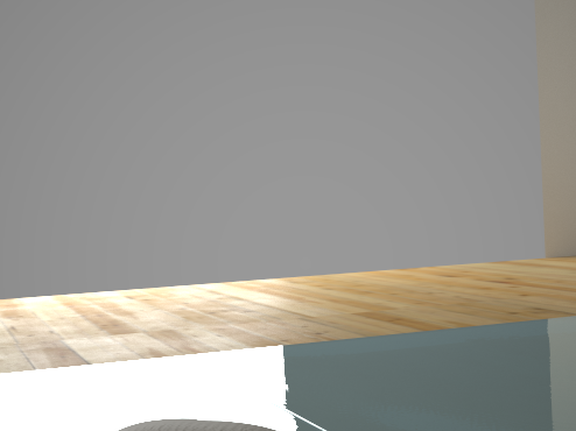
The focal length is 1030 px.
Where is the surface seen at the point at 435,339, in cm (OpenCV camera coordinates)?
(47, 40, 332)

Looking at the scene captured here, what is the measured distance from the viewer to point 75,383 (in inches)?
111

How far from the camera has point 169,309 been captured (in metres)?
4.66

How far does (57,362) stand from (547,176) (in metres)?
4.33

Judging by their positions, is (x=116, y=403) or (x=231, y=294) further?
(x=231, y=294)

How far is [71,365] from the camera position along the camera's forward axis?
10.4ft

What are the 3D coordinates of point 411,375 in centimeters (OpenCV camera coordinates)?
(32, 42, 269)

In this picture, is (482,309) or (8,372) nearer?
(8,372)

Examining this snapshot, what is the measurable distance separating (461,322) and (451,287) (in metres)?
1.35

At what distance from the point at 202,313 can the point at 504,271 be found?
6.92ft

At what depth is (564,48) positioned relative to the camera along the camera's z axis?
6786 mm

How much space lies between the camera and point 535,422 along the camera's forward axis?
209cm

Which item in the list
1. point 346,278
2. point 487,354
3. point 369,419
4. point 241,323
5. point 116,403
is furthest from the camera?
point 346,278

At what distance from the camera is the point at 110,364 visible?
10.3ft

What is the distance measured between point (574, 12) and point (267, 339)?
4.22 meters

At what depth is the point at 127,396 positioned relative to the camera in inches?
102

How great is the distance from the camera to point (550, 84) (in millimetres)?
6750

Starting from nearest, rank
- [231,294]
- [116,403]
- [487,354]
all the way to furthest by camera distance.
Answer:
1. [116,403]
2. [487,354]
3. [231,294]

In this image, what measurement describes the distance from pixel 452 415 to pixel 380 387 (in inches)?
14.8

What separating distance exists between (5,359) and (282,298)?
1.78m

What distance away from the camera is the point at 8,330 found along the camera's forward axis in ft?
13.6

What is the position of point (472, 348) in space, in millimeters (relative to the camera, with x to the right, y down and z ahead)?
(554, 400, 3085)

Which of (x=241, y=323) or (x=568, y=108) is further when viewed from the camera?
(x=568, y=108)
